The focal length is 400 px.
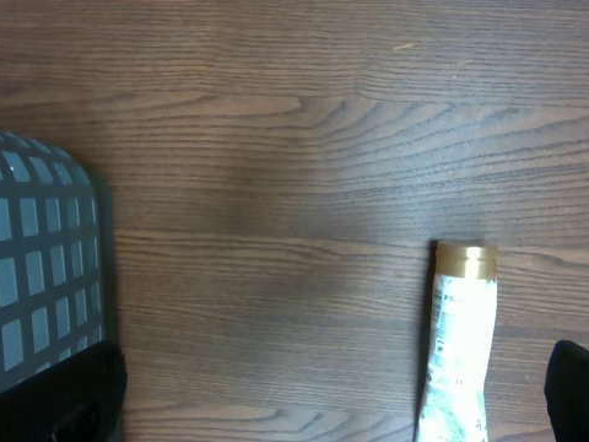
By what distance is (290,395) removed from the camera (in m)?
0.377

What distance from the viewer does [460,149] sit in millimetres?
340

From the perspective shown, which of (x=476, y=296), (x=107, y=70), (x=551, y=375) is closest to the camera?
(x=551, y=375)

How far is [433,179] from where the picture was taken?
1.131ft

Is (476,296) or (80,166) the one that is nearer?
(476,296)

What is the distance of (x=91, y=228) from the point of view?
338 mm

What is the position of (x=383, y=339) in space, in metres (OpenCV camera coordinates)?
(0.082, 0.109, 0.361)

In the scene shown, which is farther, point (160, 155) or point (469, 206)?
point (160, 155)

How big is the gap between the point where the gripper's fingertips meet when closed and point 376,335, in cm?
28.5

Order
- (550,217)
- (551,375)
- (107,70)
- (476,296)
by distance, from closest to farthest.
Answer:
(551,375)
(476,296)
(550,217)
(107,70)

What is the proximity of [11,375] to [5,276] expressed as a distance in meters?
0.057

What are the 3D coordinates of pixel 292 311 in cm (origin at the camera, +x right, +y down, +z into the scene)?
(-0.1, 8.3, 37.1)

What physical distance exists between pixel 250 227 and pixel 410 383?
0.207m

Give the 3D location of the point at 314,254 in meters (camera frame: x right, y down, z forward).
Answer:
(0.019, 0.031, 0.364)

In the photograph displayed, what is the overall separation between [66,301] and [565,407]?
31.2 centimetres

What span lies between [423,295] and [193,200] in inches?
8.96

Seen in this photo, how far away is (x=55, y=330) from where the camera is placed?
0.284 meters

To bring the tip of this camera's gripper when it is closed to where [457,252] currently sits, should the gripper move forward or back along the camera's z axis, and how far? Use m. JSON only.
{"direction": "forward", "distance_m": 0.214}

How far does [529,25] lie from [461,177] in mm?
142

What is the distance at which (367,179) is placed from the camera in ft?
1.156

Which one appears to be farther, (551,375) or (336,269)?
(336,269)

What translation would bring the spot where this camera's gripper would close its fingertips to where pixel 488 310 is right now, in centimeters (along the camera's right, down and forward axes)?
(14.5, 3.6, 20.5)

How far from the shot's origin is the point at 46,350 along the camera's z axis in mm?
274

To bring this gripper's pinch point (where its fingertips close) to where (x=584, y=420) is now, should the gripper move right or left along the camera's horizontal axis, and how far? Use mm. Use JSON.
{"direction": "right", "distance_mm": 48}

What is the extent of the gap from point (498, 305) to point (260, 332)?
22.0 cm

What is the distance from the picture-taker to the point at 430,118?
0.341m

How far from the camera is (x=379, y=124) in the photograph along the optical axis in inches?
13.67
